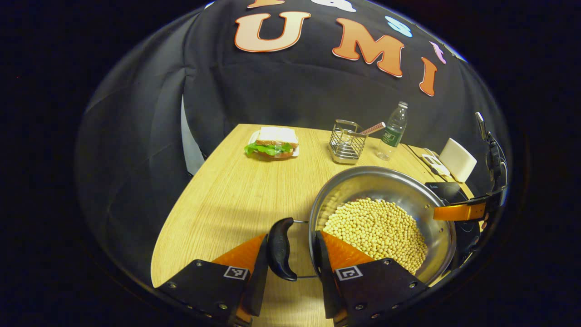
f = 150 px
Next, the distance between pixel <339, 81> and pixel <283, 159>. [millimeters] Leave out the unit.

469

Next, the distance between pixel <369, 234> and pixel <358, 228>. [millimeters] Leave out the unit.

24

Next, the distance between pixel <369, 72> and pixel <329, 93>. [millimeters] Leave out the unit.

240

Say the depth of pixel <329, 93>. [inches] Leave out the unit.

21

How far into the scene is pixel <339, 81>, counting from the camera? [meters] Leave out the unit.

0.50

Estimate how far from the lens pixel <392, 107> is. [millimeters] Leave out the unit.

539

